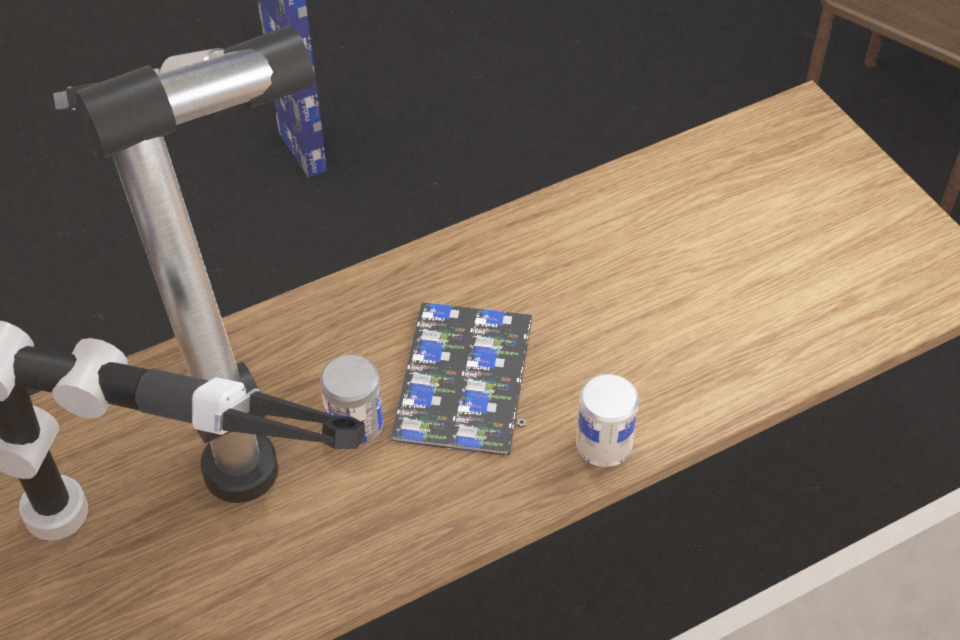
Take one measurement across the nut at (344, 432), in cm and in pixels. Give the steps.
Physical size ≈ 4.3 cm
Edges: (322, 432), (364, 432)
Apparent size = 364 - 322 = 42 px
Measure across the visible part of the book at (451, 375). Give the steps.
Physical size ≈ 15.7 cm
Edges: (406, 368), (520, 387)
Apparent size = √((520 - 406)² + (387 - 368)²) = 116 px
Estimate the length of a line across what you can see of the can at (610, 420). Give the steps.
Physical size ≈ 7.1 cm
Edges: (578, 418), (635, 423)
Apparent size = √((635 - 578)² + (423 - 418)²) = 57 px
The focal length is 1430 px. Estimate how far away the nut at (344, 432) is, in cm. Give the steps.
Depth = focal length × physical size / apparent size = 1430 × 4.3 / 42 = 146.4 cm
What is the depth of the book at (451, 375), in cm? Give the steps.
Depth = focal length × physical size / apparent size = 1430 × 15.7 / 116 = 193.5 cm
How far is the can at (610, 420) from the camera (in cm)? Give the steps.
Depth = focal length × physical size / apparent size = 1430 × 7.1 / 57 = 178.1 cm
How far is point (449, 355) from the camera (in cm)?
194.5
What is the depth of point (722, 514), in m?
2.810
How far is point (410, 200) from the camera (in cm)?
333.7
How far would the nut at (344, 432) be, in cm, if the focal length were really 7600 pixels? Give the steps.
Depth = focal length × physical size / apparent size = 7600 × 4.3 / 42 = 778.1 cm
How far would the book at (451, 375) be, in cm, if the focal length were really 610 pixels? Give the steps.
Depth = focal length × physical size / apparent size = 610 × 15.7 / 116 = 82.6 cm
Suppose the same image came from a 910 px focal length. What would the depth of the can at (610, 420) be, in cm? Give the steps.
Depth = focal length × physical size / apparent size = 910 × 7.1 / 57 = 113.4 cm
